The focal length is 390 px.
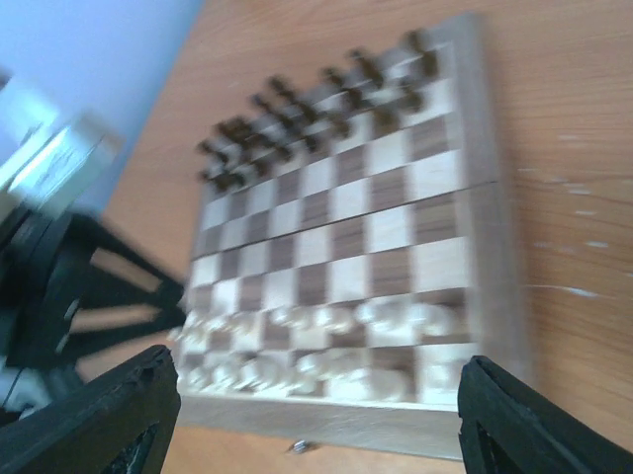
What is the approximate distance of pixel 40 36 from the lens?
0.58 metres

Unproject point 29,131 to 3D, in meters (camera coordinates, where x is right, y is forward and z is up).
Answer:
(-0.128, 0.171, 0.046)

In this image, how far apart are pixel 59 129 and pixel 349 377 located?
0.20 meters

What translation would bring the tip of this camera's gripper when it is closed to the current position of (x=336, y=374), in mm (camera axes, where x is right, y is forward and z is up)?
(11, 143, -54)

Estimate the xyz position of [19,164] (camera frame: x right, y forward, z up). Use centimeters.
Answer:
(-13.2, 17.0, 3.1)

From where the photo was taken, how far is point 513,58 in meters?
0.26

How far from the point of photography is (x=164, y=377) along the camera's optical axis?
0.293ft

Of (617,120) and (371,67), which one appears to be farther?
(371,67)

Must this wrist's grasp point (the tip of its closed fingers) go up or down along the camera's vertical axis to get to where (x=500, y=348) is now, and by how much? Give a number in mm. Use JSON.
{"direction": "down", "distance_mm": 23}

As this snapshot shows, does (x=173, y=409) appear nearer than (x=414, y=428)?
Yes

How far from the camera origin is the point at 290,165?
1.092 feet

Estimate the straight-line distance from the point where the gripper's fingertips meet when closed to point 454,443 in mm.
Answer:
132

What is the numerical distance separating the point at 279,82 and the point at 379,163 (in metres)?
0.10

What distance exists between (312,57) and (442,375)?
344 mm

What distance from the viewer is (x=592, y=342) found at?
18.7cm

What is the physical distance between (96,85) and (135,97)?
2.51 inches

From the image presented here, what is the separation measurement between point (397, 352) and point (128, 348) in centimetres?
34.6

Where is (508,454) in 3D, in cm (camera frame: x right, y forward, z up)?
(3.7, 7.4, -4.2)

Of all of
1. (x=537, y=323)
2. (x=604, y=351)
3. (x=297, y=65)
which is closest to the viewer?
(x=604, y=351)

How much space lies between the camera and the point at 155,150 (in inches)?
22.97

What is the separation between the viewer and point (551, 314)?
0.660ft

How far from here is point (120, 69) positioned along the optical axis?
0.66 meters

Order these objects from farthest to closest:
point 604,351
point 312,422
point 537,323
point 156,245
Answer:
point 156,245 > point 312,422 > point 537,323 > point 604,351

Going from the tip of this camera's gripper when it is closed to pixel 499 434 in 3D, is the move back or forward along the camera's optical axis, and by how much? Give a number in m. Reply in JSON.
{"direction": "back", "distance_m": 0.019}

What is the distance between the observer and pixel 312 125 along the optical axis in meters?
0.33

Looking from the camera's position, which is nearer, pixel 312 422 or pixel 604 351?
pixel 604 351

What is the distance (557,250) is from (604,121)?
0.259 feet
